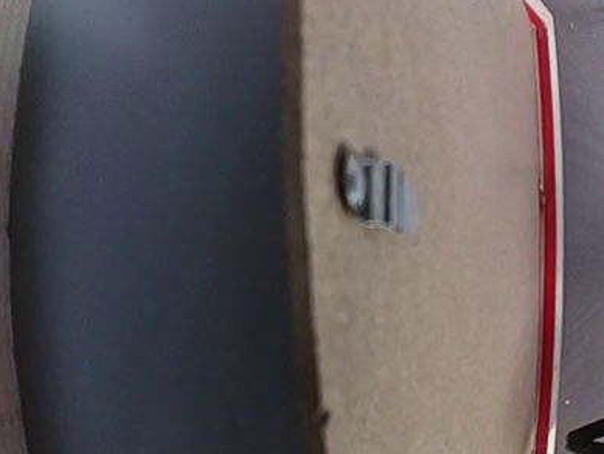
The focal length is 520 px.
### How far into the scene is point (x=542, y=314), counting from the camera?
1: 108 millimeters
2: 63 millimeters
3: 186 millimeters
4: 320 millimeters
4

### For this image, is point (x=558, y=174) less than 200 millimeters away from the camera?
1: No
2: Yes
1

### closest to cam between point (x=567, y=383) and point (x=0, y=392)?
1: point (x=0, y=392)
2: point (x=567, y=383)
1

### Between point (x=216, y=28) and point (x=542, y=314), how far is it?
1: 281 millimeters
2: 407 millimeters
1

